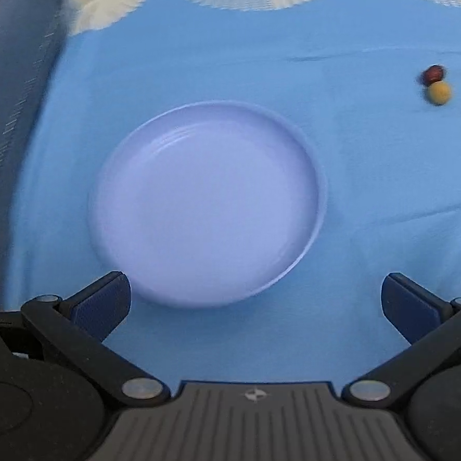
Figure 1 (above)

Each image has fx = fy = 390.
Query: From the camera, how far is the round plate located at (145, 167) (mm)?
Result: I'd say 354 mm.
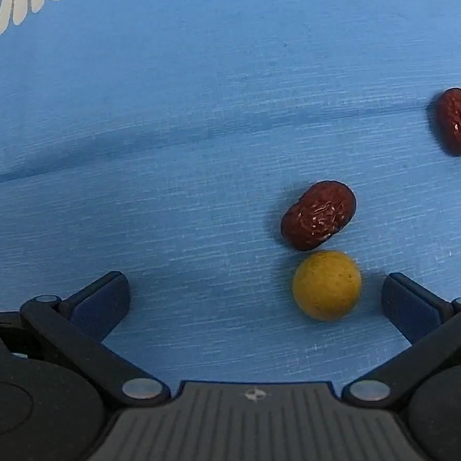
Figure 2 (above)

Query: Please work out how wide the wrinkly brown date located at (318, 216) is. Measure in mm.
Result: Around 20 mm, I'd say.
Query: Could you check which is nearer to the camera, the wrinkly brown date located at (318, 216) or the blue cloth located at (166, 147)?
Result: Pretty sure it's the wrinkly brown date.
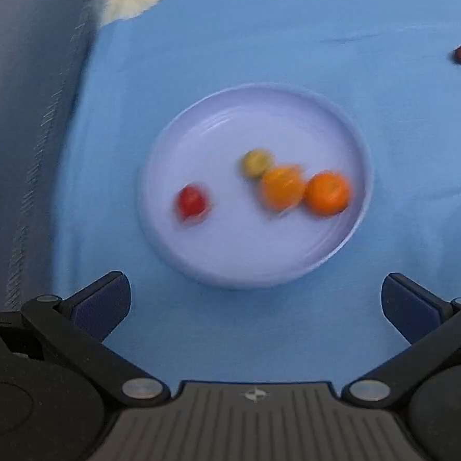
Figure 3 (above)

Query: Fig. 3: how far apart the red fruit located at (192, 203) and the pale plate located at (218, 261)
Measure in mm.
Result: 53 mm
